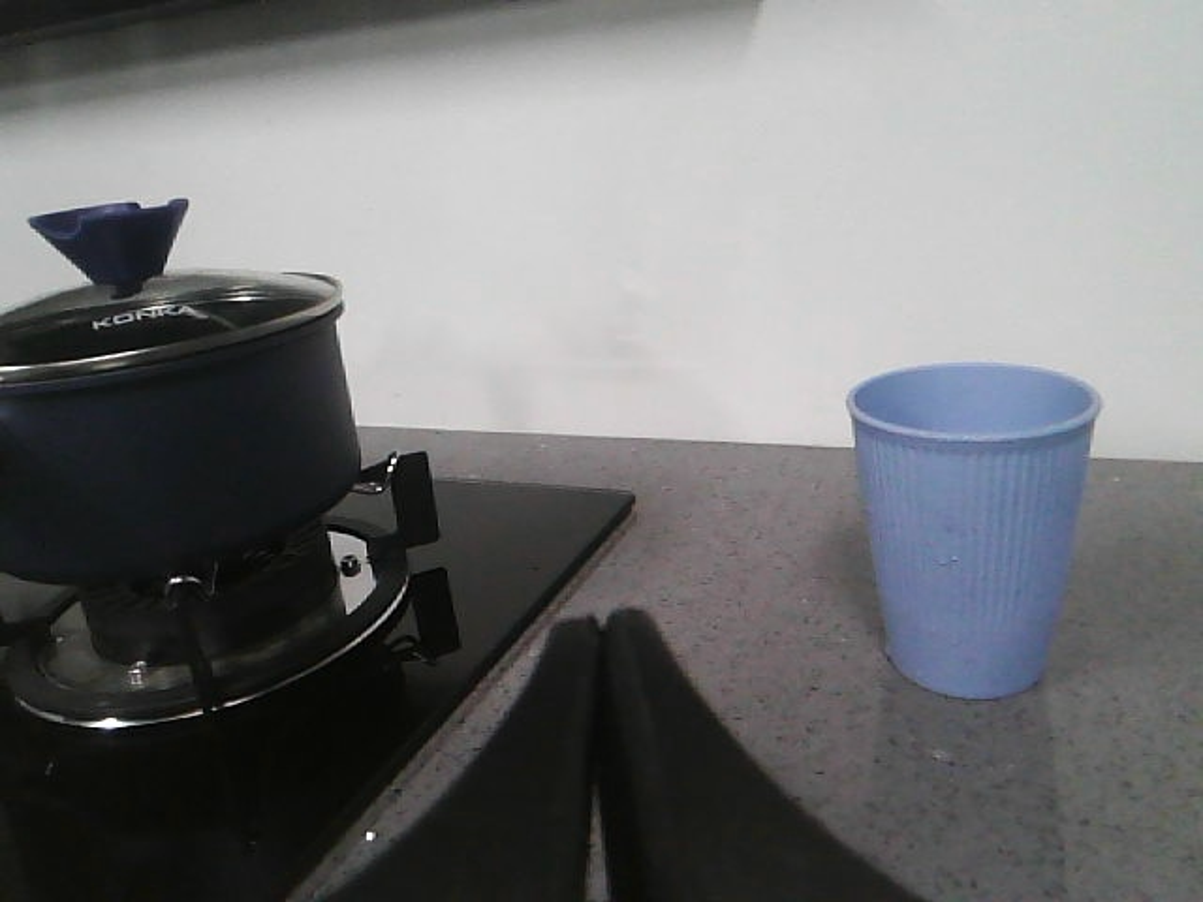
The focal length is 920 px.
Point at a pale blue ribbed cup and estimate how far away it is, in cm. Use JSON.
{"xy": [970, 450], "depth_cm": 28.7}
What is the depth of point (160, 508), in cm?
34.7
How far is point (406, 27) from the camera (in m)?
0.61
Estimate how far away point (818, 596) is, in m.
0.41
